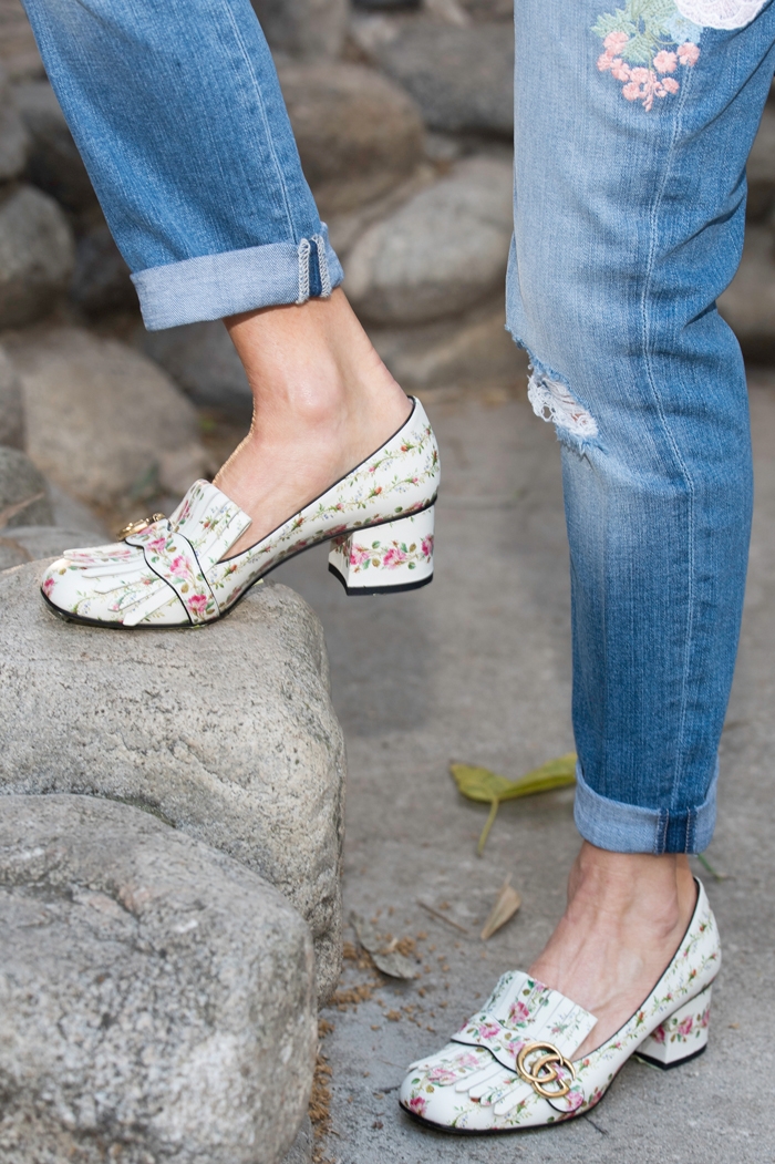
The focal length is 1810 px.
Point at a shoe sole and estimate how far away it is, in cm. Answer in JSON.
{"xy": [260, 578], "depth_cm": 114.3}
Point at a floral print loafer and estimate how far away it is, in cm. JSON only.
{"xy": [212, 525], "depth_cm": 109.4}
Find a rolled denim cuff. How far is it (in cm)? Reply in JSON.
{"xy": [236, 281], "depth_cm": 106.4}
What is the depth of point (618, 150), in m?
0.955
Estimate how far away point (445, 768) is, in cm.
155.3
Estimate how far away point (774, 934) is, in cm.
128.7
